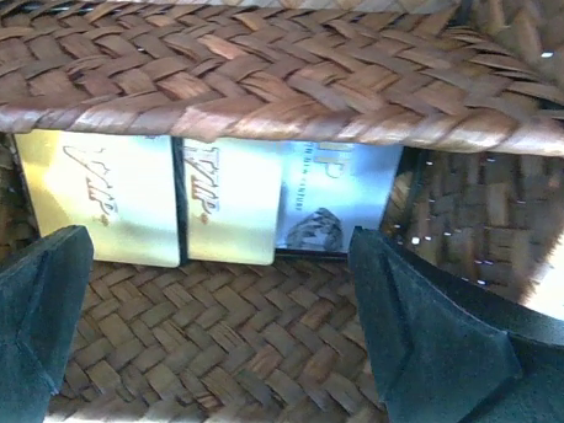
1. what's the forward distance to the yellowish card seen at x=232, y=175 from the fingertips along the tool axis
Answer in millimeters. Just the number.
34
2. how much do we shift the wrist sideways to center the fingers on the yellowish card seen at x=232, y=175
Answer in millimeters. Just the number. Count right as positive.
+4
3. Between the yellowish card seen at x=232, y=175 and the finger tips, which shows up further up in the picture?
the yellowish card seen at x=232, y=175
